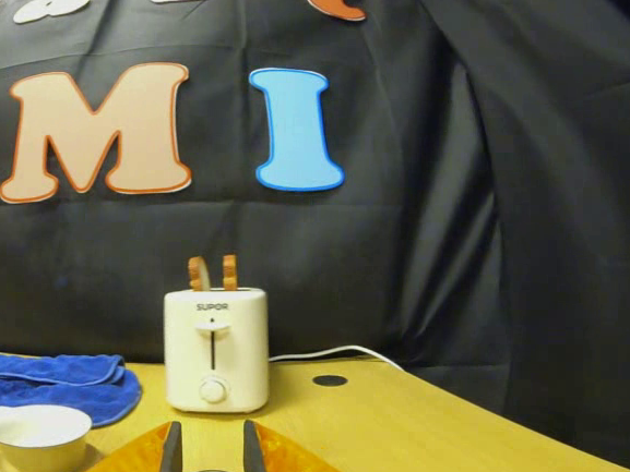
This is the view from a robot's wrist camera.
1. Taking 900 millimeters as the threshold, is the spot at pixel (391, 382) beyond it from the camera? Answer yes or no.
no
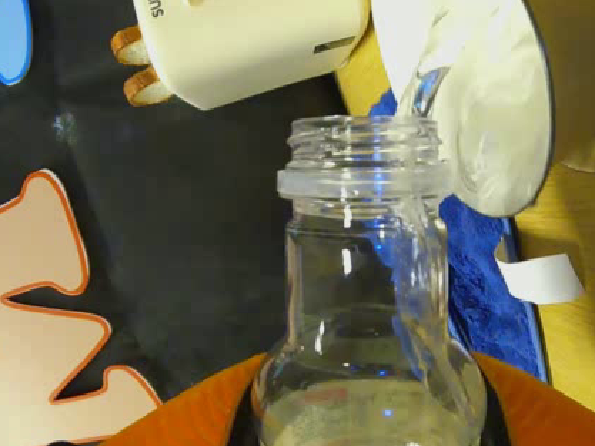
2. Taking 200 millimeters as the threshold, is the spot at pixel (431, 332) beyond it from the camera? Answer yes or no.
no
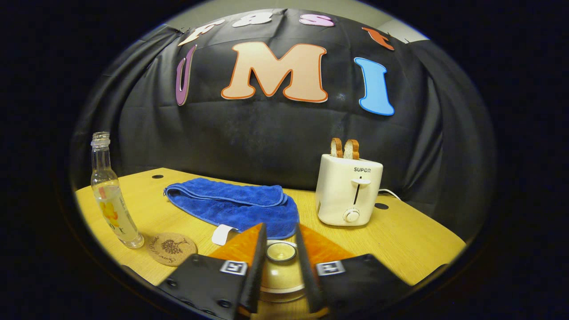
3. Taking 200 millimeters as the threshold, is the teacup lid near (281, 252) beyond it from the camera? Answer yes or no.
no
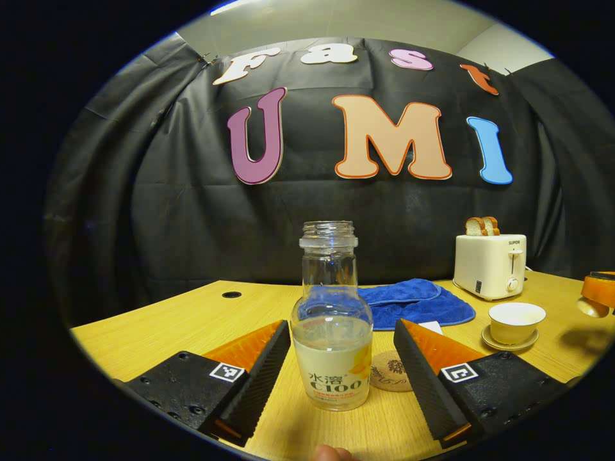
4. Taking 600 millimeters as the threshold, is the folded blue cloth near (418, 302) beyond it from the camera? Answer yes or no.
no
